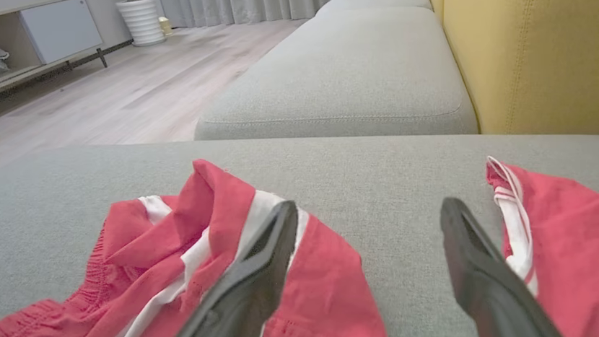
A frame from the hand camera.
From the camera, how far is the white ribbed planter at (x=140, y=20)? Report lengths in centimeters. 339.3
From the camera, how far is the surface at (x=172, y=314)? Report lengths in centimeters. 24.5
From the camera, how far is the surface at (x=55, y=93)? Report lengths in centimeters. 247.0
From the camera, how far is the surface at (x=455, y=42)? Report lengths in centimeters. 95.4
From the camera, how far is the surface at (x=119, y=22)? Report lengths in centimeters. 344.8
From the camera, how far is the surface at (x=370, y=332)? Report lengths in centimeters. 20.2
